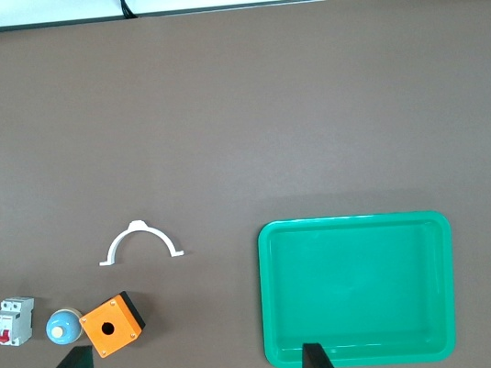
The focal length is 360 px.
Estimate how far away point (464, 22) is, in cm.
61.8
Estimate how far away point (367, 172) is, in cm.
63.3
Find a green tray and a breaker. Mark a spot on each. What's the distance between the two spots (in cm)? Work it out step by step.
Green tray: pixel (359, 284), depth ≈ 63.8 cm
Breaker: pixel (12, 321), depth ≈ 59.4 cm
Offset in the image plane ≈ 60.4 cm
Depth offset = 63.8 - 59.4 = 4.4 cm
Distance = √(offset in the image plane² + depth offset²) = √(60.4² + 4.4²) = 60.6 cm
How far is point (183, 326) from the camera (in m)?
0.651
